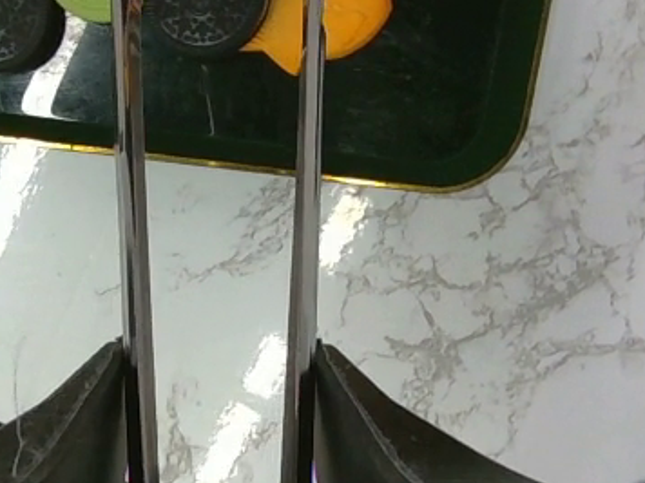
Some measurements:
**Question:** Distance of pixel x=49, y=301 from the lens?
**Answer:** Looks like 29.2 centimeters.

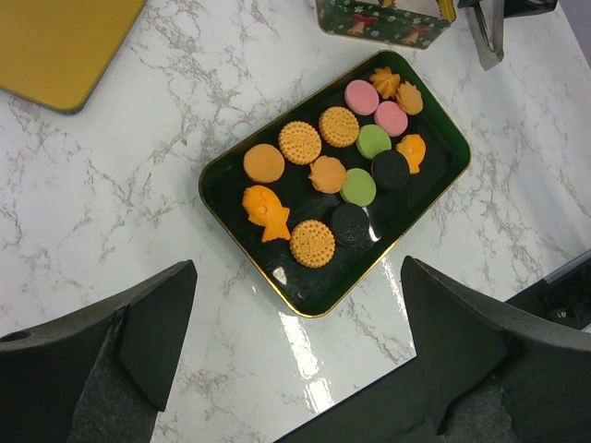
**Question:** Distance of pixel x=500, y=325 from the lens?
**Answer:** Looks like 7.9 centimeters.

